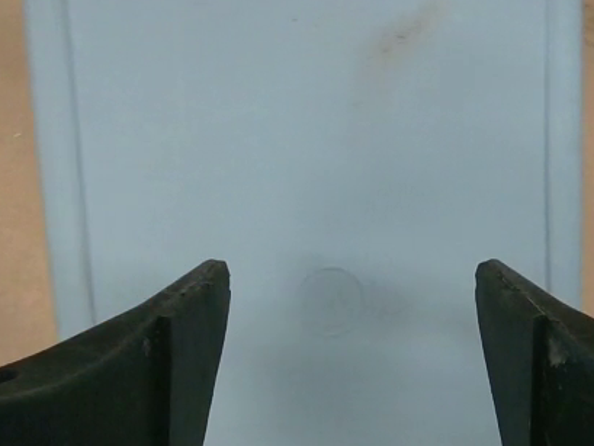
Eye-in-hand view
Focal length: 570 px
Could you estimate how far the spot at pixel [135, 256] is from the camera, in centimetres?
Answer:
It's about 20.2 centimetres away.
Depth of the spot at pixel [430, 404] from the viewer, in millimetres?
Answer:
211 millimetres or so.
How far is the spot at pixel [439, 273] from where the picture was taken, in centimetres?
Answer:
Approximately 20.3 centimetres.
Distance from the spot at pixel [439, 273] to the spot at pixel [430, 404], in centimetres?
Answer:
My estimate is 5.0 centimetres.
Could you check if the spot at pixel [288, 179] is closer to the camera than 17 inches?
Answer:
yes
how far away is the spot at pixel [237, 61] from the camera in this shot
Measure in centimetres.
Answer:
Estimated at 19.2 centimetres.
